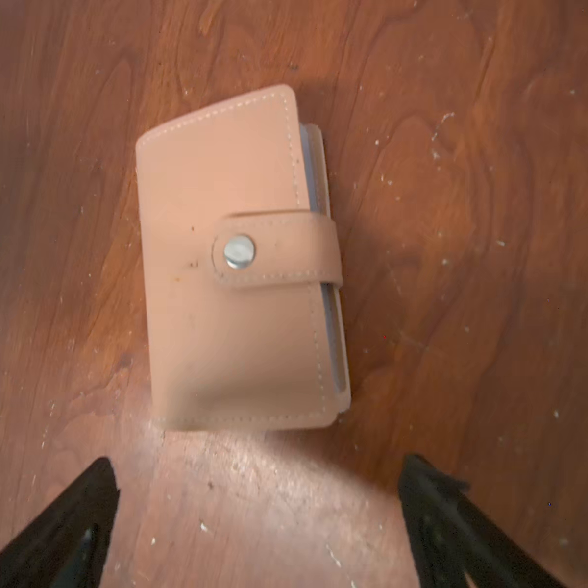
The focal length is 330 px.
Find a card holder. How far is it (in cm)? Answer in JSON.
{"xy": [242, 260], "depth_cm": 10.3}
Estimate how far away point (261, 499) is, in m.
0.13
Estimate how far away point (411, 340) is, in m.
0.12
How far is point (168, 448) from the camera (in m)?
0.15
